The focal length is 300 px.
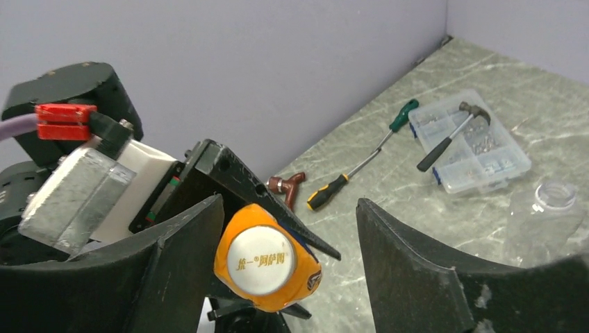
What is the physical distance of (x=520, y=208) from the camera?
339 mm

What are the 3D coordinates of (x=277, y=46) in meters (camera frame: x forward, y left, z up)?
(0.577, 0.043, 0.228)

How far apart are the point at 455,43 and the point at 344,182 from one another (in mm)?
460

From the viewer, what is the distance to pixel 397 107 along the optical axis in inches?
27.59

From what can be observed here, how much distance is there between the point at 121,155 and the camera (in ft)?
0.506

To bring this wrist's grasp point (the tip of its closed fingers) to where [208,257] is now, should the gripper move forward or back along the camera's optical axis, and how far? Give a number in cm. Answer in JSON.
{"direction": "back", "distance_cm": 2.5}

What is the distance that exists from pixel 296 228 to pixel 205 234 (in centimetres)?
10.3

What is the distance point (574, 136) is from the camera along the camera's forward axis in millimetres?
513

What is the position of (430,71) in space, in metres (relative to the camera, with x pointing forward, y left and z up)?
(0.721, -0.315, 0.225)

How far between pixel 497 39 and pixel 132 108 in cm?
75.7

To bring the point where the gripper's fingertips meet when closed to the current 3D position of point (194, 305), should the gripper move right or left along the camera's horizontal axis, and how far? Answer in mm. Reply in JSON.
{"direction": "left", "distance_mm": 33}

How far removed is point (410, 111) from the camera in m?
0.627

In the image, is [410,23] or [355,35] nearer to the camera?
[355,35]

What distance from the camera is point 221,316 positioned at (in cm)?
42.1

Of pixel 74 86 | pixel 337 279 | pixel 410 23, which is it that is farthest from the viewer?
pixel 410 23

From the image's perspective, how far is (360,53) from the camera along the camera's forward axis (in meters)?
0.681

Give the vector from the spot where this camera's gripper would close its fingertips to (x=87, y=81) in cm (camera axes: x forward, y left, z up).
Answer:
(4.4, 13.2, 7.3)

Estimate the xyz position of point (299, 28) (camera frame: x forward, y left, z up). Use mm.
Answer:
(577, 1, 264)

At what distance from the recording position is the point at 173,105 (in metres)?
0.546

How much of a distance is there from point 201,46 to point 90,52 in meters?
0.164

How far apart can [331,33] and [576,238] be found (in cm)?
53.9

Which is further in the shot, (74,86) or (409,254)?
(74,86)

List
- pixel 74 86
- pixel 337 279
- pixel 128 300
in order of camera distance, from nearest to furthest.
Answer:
pixel 128 300 < pixel 74 86 < pixel 337 279

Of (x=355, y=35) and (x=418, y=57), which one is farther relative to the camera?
(x=418, y=57)

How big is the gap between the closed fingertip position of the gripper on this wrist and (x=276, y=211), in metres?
0.064

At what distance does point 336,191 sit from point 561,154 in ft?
1.303

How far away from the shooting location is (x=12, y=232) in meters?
0.202
